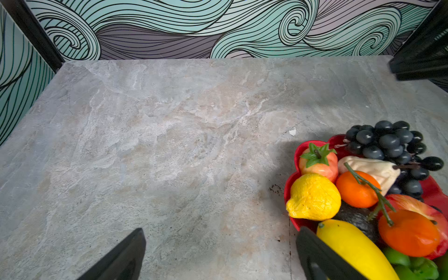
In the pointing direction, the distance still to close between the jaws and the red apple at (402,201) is 9 centimetres.
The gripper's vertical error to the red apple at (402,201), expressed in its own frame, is 7 centimetres down.
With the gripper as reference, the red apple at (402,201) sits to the right.
